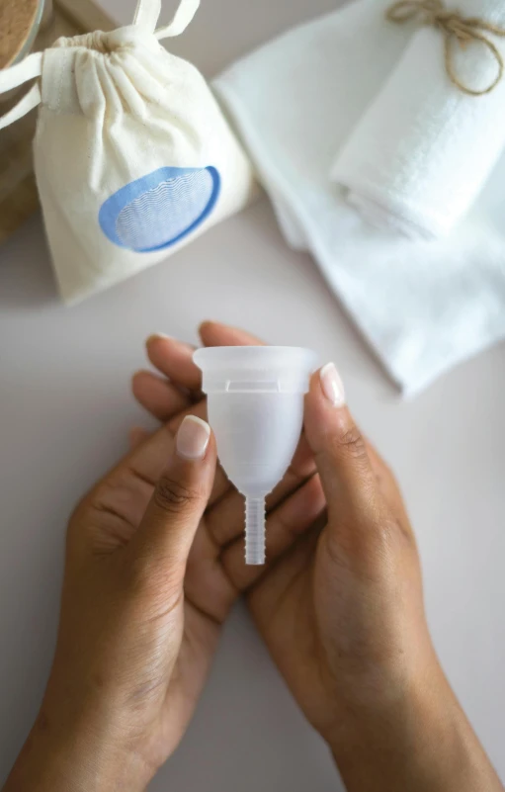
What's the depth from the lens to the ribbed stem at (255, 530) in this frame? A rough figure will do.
Looks like 0.23 meters.

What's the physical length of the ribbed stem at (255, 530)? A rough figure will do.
About 0.02 meters.

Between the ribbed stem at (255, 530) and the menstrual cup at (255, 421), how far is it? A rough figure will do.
Looks like 0.03 meters.

